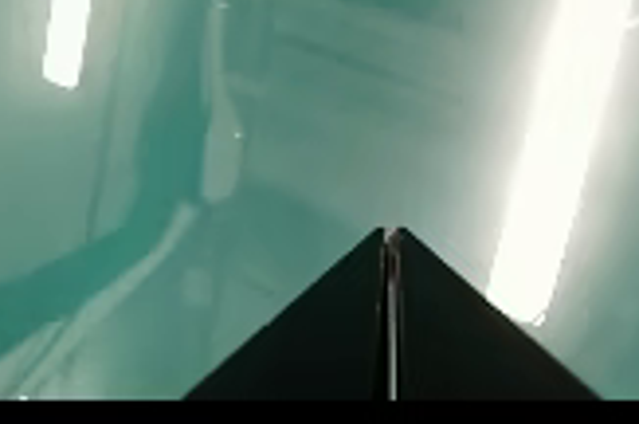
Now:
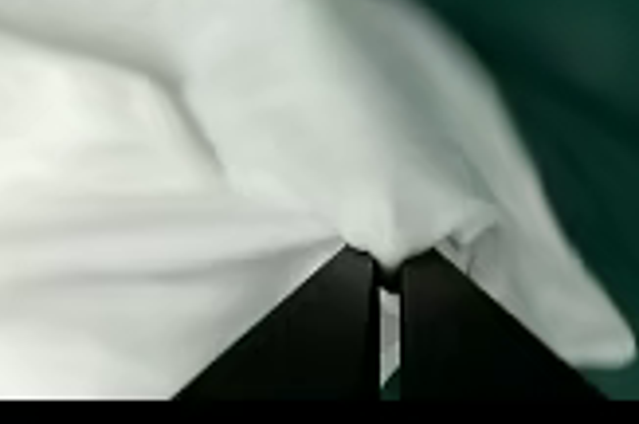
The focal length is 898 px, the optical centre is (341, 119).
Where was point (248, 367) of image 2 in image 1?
on the gripper
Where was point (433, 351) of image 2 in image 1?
on the gripper
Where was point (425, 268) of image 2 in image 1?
on the gripper
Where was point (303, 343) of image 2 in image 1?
on the gripper
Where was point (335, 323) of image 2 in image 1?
on the gripper
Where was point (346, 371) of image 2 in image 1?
on the gripper
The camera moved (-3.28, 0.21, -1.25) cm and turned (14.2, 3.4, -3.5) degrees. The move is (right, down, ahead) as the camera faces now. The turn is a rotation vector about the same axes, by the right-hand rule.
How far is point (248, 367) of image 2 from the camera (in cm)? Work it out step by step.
Match in image 1: it moves with the camera, so can't triangulate
Estimated depth ≈ 11.0 cm
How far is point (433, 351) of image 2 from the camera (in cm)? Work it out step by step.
Match in image 1: it moves with the camera, so can't triangulate
Estimated depth ≈ 12.0 cm
